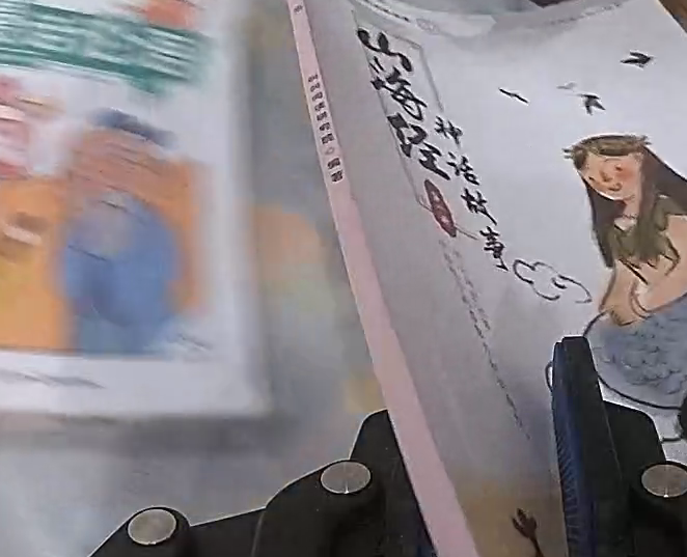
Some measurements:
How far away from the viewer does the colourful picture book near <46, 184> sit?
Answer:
It's about 0.239 m away.
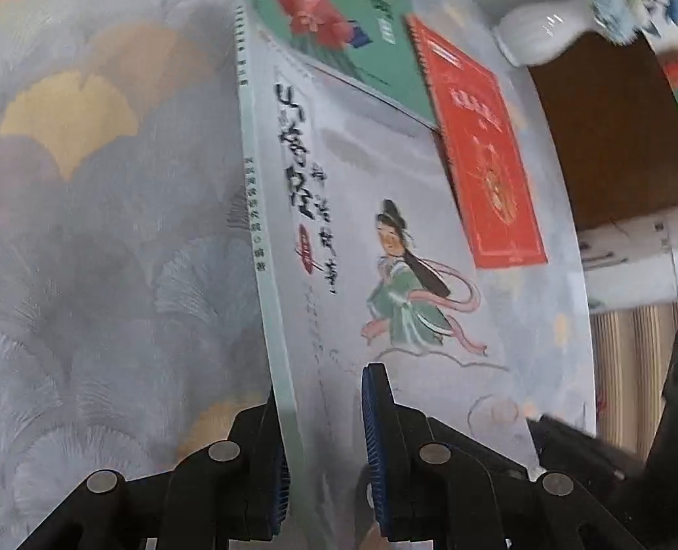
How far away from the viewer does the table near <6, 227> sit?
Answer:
It's about 0.102 m away.
